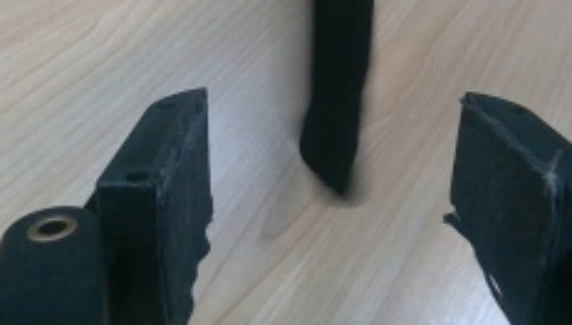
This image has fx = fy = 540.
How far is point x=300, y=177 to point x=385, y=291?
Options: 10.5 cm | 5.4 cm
5.4 cm
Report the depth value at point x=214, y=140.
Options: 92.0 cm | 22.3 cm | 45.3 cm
22.3 cm
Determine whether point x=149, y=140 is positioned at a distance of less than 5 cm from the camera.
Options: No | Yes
No
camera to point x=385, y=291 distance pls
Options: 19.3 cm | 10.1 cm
19.3 cm
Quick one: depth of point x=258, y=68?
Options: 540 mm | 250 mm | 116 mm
250 mm
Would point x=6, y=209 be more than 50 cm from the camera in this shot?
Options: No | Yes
No
